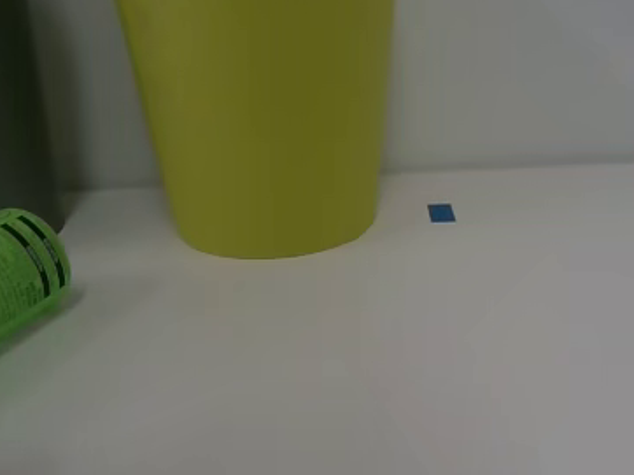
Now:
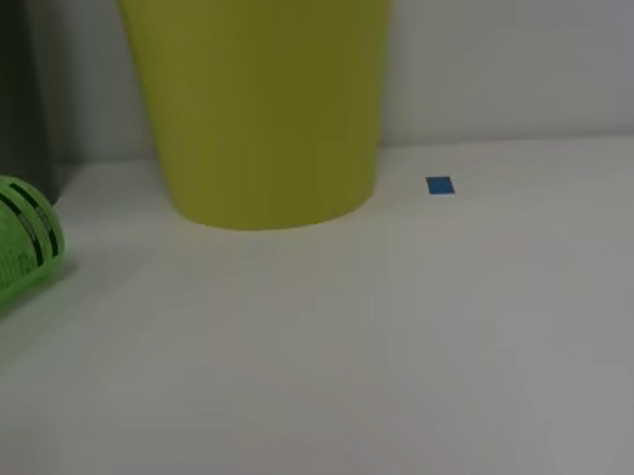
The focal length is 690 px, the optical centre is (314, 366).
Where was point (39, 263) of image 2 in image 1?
[46, 294]
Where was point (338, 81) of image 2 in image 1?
[341, 113]
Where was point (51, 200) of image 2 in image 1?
[58, 230]
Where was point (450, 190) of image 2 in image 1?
[451, 217]
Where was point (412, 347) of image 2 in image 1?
[415, 377]
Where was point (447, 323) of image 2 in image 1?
[450, 352]
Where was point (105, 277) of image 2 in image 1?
[112, 307]
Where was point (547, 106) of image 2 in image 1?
[547, 133]
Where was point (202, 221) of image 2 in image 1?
[207, 250]
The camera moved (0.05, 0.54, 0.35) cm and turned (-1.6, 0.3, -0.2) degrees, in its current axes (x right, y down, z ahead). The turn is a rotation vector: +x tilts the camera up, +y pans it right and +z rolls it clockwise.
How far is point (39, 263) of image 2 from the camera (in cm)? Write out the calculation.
Match in image 1: (46, 294)
Lens distortion: small
Without the rotation = (46, 294) rotated by (1.6, -0.3, 0.2) degrees = (41, 273)
Disparity in y = 273 - 263 = 10 px
Pixels from centre = 273 - 366 = -93 px
Depth = (focal length * move down - pixels from centre * move ahead) / disparity = (690 * 0.54 - (-93) * 0.35) / 10 = (372.6 - (-32.55)) / 10 = 405.15 / 10 = 40.5 cm
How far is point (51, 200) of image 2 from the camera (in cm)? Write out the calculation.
Match in image 1: (58, 230)
Lens distortion: small
Without the rotation = (58, 230) rotated by (1.6, -0.3, 0.2) degrees = (53, 209)
Disparity in y = 209 - 200 = 9 px, too small to triangulate
Estimated depth ≈ 53.8 cm
